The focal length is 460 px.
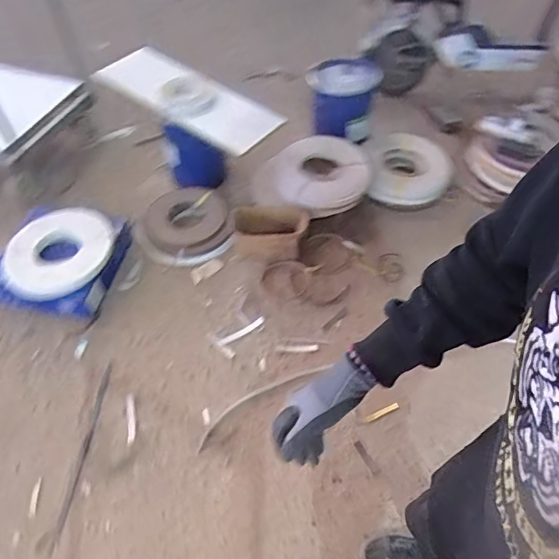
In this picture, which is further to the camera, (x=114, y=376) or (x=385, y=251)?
(x=385, y=251)

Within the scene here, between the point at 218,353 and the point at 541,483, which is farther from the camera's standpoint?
the point at 218,353

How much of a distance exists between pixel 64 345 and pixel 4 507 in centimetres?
55.6

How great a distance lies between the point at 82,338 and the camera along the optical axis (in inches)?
68.16

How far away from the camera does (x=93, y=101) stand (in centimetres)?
239.1

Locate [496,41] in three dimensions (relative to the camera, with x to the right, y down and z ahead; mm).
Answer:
(1085, -1192, 2305)

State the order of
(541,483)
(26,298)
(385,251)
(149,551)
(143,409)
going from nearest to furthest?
(541,483)
(149,551)
(143,409)
(26,298)
(385,251)

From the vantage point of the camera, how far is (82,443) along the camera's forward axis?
4.899 feet

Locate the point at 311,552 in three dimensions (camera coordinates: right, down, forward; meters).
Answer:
(0.090, 0.762, 1.282)

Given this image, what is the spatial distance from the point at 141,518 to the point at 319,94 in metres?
1.772

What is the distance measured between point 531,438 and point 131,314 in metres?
1.666

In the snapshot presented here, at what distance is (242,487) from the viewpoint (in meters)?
1.396

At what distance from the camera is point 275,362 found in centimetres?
165.5

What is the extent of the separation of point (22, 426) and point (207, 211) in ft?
3.569

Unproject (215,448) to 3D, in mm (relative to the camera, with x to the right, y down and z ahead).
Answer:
(-206, 540, 1470)

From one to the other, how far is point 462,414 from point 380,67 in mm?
1695

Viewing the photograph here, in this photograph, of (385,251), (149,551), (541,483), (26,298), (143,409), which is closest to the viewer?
(541,483)

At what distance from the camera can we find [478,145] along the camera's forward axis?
6.541ft

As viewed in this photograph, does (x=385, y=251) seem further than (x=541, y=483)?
Yes

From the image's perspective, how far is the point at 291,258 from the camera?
1881 millimetres

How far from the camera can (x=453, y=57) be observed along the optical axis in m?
2.325

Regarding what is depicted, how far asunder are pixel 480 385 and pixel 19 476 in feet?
4.886

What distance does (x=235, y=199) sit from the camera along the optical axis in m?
2.033
